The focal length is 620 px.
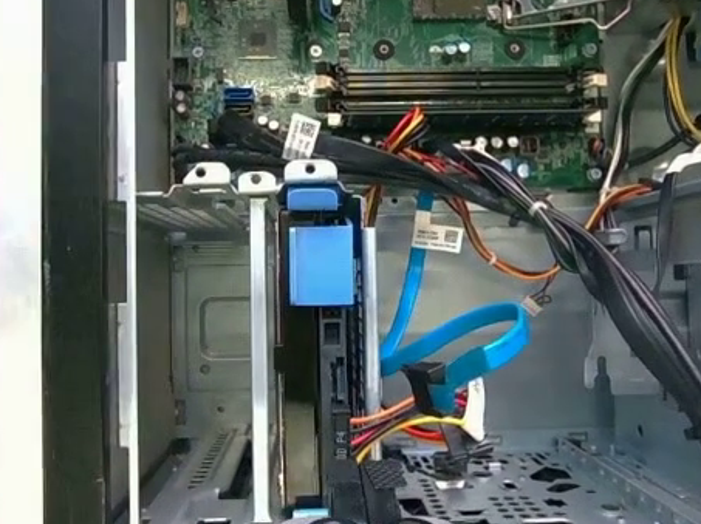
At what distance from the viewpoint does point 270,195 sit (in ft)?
0.675

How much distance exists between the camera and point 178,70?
0.336 meters

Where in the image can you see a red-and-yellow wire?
[395, 419]

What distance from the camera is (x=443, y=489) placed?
297 mm

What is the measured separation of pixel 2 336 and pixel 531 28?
356mm

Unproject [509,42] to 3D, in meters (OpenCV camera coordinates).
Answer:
(0.091, -0.126, 0.354)

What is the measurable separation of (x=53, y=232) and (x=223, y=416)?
19.7 centimetres

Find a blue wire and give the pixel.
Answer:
(449, 340)

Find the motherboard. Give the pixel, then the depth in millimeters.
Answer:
(449, 30), 353 millimeters

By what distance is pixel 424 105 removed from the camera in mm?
342

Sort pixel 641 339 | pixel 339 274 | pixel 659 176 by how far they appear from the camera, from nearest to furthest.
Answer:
1. pixel 339 274
2. pixel 641 339
3. pixel 659 176

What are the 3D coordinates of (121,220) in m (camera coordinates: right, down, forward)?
(-0.071, -0.013, 0.188)

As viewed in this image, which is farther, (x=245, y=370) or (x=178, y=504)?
(x=245, y=370)

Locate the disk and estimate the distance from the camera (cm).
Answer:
(333, 370), 20.8 cm

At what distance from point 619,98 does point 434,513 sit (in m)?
0.255

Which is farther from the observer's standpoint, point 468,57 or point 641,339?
point 468,57

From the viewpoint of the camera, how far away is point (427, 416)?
208mm

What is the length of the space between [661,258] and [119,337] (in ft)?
0.757

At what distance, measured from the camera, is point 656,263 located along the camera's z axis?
0.941 ft

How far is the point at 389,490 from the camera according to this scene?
0.479ft

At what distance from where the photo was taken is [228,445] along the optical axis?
0.306 meters
